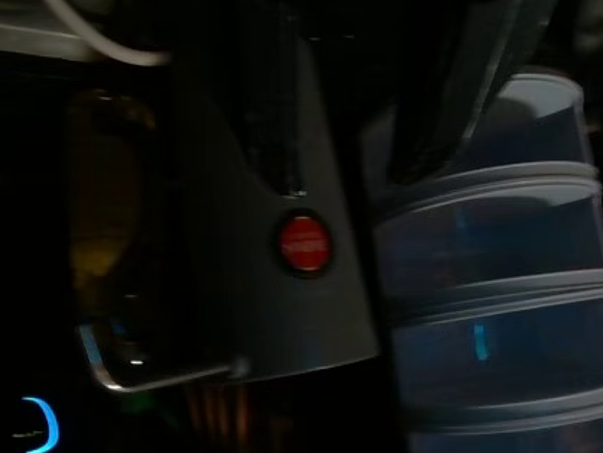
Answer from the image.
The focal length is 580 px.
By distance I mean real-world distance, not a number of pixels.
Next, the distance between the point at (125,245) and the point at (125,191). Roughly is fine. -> Around 0.05 metres.
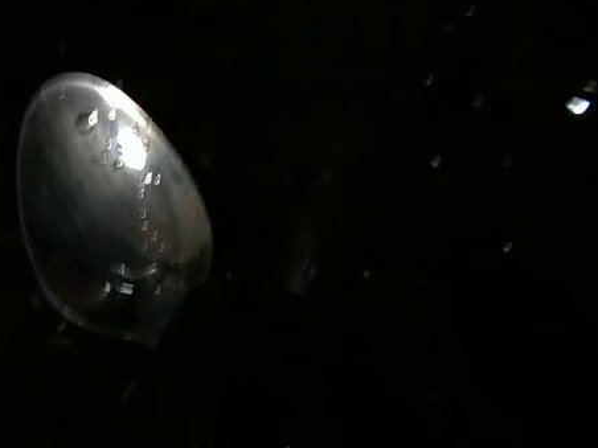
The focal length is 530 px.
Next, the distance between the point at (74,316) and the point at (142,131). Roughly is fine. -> Around 0.04 metres.
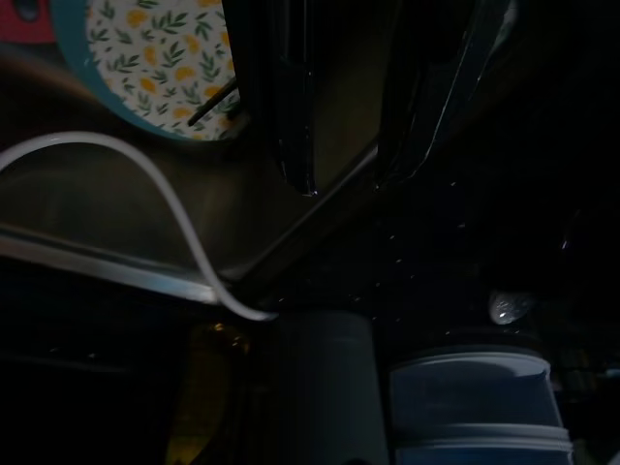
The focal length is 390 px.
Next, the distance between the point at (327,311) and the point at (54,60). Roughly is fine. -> Around 0.38 metres.
